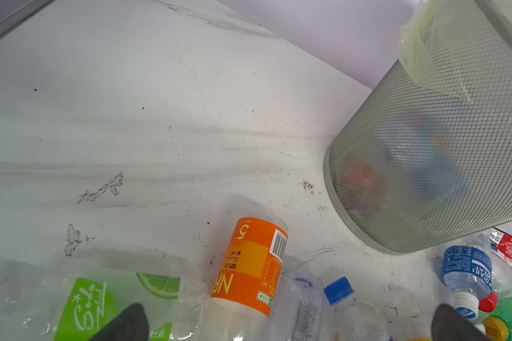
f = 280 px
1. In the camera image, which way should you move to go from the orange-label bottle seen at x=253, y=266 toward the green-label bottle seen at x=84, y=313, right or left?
left
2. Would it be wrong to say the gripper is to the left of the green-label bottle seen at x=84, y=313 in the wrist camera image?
yes
